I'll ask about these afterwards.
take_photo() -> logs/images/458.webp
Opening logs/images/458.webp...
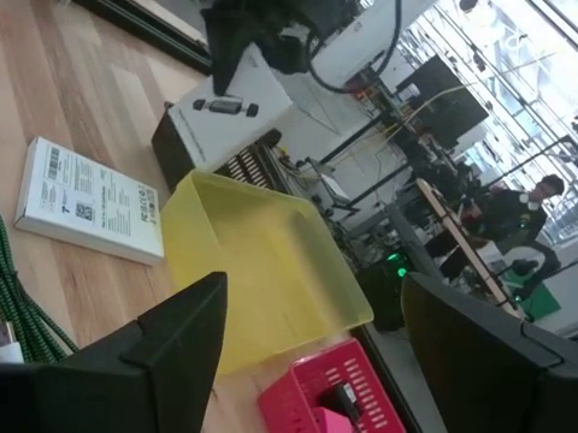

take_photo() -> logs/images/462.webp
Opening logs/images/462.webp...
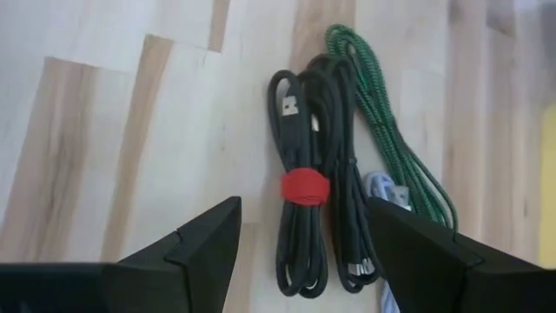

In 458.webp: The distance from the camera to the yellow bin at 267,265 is 0.5 meters.
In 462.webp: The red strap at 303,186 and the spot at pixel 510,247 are 0.2 meters apart.
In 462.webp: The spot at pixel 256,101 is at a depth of 0.2 meters.
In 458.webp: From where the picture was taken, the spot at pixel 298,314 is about 0.5 meters away.
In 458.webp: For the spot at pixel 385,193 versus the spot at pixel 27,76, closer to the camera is the spot at pixel 27,76.
